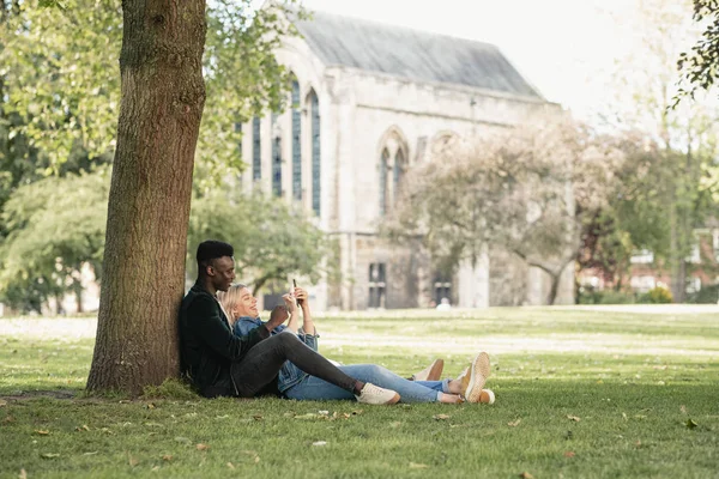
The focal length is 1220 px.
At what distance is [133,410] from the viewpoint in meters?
9.68

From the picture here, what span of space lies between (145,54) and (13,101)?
1666cm

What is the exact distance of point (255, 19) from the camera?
26.6 meters

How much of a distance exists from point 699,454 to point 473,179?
48619mm

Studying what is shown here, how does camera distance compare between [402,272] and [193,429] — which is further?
[402,272]

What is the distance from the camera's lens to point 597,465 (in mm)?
6836

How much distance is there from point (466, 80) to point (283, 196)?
1463 cm

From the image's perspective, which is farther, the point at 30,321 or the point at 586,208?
the point at 586,208

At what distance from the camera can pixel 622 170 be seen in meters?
57.3

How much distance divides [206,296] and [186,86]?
78.7 inches

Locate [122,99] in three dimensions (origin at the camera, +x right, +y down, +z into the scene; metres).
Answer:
(-2.18, -1.29, 11.27)

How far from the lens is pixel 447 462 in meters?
6.95

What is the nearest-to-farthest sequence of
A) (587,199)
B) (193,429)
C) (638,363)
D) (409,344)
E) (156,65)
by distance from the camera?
1. (193,429)
2. (156,65)
3. (638,363)
4. (409,344)
5. (587,199)

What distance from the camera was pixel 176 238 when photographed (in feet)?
36.4

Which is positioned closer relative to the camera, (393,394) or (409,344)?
(393,394)

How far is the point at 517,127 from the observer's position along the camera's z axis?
57562mm

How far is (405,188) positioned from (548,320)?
22.7 metres

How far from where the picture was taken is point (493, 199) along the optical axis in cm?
5556

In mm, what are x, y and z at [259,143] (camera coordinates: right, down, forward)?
(-5296, -5106, 64750)

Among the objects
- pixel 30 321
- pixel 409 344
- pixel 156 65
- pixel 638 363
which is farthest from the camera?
pixel 30 321

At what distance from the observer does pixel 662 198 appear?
59.8 m

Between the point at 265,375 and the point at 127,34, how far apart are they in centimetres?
338

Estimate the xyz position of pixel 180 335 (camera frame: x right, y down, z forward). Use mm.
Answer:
(-1617, 870, 11039)
